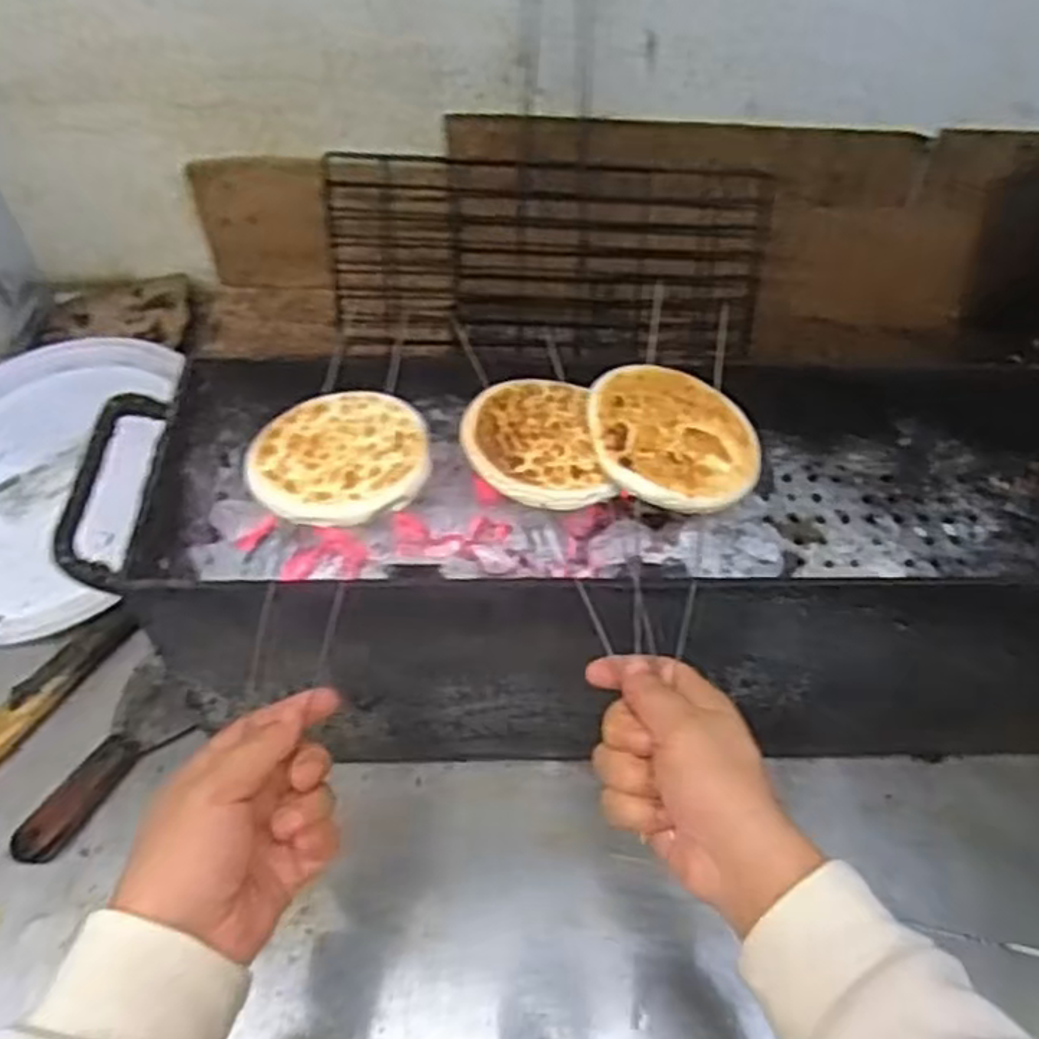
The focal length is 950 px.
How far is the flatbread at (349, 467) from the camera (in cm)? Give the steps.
Edges: (243, 463), (432, 463)
Real size ≈ 11.7 cm
Size in the image = 432 - 243 = 189 px
Distance from the camera = focal length * real size / size in the image = 950 * 11.7 / 189 = 58.8 cm
